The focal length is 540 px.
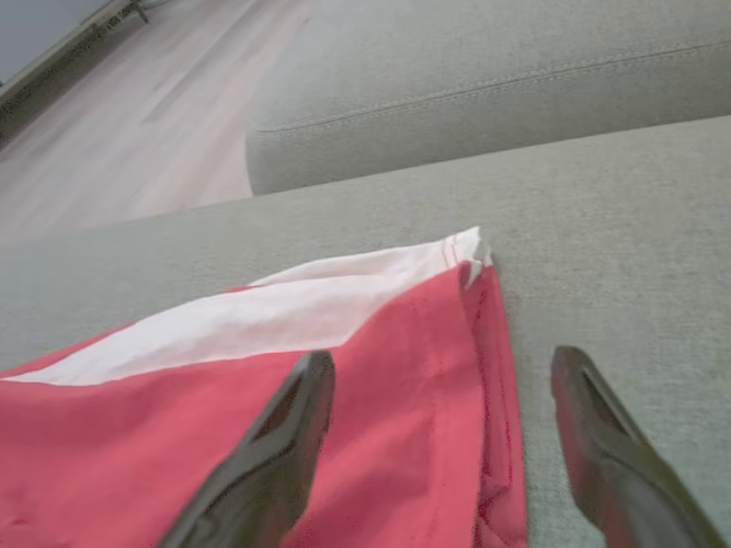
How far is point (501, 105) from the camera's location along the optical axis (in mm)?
463

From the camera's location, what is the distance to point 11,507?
8.12 inches

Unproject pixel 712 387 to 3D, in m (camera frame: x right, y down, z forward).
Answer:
(0.111, 0.036, 0.157)

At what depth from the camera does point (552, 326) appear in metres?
0.20

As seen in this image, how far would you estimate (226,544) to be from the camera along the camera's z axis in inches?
2.69

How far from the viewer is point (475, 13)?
1.687 feet

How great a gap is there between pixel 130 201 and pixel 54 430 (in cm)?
134.9

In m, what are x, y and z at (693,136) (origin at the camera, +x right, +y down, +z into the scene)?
(0.169, -0.072, 0.266)

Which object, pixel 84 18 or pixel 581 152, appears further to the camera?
pixel 84 18

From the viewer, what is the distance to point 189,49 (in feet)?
7.65

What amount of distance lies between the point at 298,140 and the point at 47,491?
0.41 meters

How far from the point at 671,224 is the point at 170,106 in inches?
75.59

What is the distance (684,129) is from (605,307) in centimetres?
14.5

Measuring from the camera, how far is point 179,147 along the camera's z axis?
63.65 inches

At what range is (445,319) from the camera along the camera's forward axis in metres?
0.18

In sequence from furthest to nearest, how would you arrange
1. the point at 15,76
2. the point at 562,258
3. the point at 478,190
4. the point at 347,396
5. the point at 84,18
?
1. the point at 84,18
2. the point at 15,76
3. the point at 478,190
4. the point at 562,258
5. the point at 347,396

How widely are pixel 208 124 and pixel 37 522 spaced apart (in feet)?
5.17

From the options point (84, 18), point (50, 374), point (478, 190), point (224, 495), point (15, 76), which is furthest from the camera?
point (84, 18)

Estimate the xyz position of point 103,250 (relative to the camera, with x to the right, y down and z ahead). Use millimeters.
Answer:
(-184, -15, 410)

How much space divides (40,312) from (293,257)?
18.3 centimetres

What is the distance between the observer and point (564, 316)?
19.9 centimetres

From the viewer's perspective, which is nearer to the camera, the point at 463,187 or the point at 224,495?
the point at 224,495

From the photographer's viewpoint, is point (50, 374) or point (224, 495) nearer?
point (224, 495)
